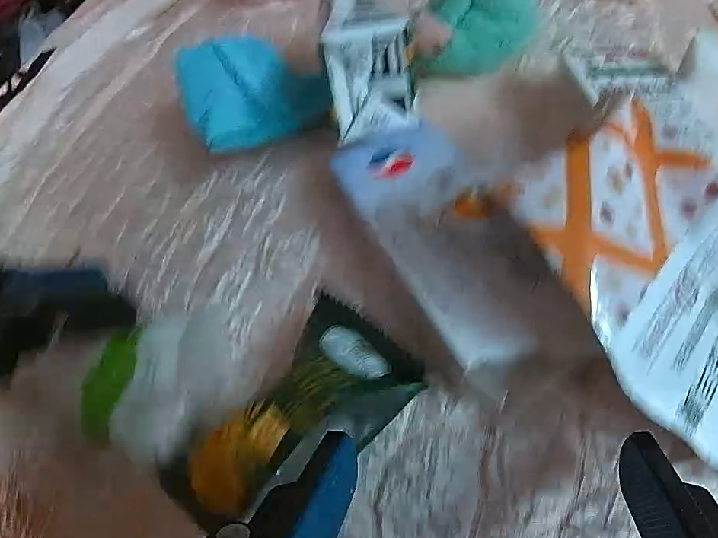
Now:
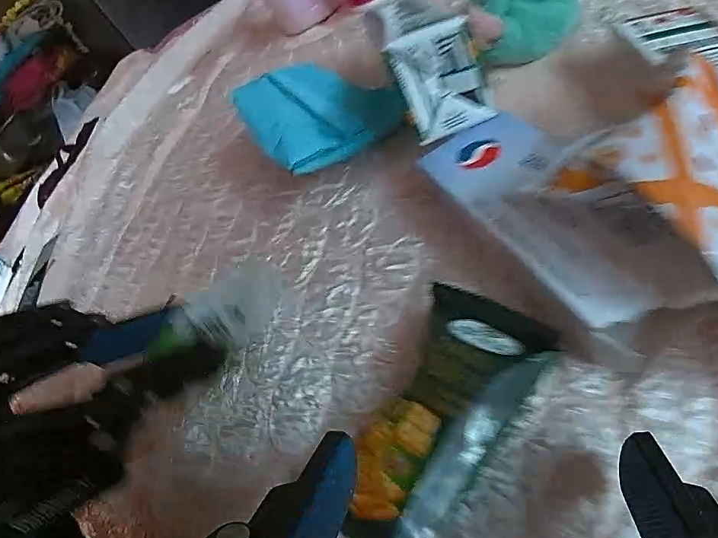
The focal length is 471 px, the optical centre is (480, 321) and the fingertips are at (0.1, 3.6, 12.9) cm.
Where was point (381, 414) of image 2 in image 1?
[241, 418]
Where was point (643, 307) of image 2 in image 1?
[518, 352]
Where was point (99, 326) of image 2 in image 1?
[16, 270]
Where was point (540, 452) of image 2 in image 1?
[396, 479]
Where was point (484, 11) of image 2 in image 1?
[434, 17]
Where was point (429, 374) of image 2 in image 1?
[293, 381]
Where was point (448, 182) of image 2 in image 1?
[356, 187]
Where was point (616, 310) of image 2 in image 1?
[490, 350]
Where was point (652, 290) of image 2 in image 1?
[532, 336]
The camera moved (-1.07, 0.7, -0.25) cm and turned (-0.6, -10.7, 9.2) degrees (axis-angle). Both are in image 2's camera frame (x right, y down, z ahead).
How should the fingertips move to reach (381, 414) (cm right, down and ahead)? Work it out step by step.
Match in image 1: (241, 418)
Lens distortion: too large to triangulate
Depth ≈ 13.3 cm
Right of the camera = (x - centre x) × depth / focal length = (381 - 480) × 13.3 / 471 = -2.8 cm
Down from the camera = (y - centre y) × depth / focal length = (414 - 321) × 13.3 / 471 = 2.6 cm
From the fingertips = (right, down, depth) - fingertips = (-2.8, 2.6, 13.3) - (0.1, 3.6, 12.9) = (-2.9, -1.0, 0.4) cm
Would closing now pinch that exact spot? maybe
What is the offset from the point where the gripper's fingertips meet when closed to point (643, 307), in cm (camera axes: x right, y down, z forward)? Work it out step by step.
Match in image 1: (518, 352)
Lens distortion: too large to triangulate
Depth ≈ 12.8 cm
Right of the camera ≈ 4.6 cm
Down from the camera ≈ -0.4 cm
From the fingertips = (right, down, depth) - fingertips = (4.6, -0.4, 12.8) - (0.1, 3.6, 12.9) = (4.5, -4.0, -0.1) cm
Would closing now pinch that exact spot? no
